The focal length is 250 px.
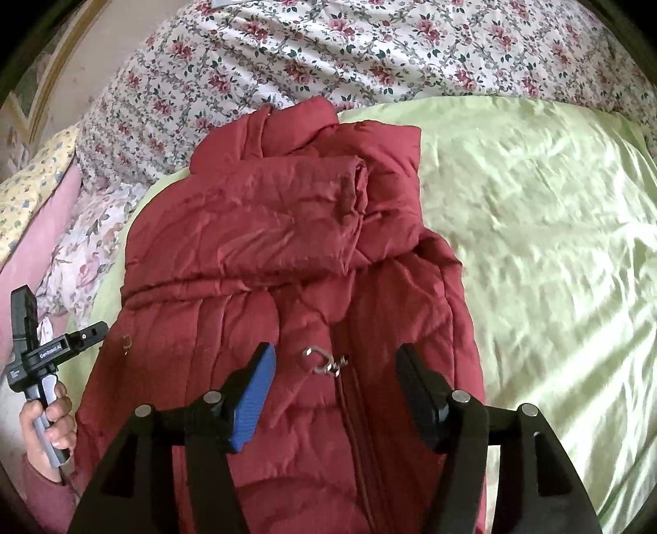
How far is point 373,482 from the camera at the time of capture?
11.2 centimetres

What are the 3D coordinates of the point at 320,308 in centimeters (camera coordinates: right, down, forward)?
(-1.0, 2.2, 19.8)

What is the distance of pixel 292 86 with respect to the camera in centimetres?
34.4

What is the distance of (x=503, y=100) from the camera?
0.281 metres

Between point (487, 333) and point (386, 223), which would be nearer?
point (487, 333)

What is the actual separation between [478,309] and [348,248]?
0.376 ft

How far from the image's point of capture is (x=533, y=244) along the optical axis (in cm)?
17.5

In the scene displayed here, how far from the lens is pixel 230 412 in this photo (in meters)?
0.067

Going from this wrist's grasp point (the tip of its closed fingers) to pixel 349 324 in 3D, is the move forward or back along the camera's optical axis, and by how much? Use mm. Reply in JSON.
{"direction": "forward", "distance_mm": 55}

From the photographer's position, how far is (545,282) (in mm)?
156

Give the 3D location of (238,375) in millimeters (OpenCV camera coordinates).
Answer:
(-36, 36, 88)

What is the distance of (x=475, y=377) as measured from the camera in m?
0.116

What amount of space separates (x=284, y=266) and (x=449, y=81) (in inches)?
16.04

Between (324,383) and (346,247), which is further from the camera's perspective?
(346,247)

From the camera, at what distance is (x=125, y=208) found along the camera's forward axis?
0.487 meters

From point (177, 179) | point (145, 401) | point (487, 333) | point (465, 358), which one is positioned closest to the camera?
point (465, 358)

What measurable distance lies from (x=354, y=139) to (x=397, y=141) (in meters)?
0.045

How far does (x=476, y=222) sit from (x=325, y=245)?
5.83 inches

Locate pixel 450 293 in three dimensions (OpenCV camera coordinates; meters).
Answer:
(0.080, 0.009, 0.160)

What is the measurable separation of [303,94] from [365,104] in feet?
0.364

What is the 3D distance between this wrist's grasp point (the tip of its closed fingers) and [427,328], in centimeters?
5.9

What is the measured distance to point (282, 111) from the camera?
1.024ft

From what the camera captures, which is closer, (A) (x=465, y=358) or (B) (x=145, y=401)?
(A) (x=465, y=358)

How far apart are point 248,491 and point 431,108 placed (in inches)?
20.71

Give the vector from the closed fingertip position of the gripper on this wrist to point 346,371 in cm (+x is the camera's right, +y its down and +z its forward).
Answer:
(0.8, 2.5, 3.4)

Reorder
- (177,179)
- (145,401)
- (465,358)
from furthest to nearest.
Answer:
(177,179), (145,401), (465,358)

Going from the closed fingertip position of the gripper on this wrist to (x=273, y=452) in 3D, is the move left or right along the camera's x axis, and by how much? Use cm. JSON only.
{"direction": "left", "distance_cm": 4.2}
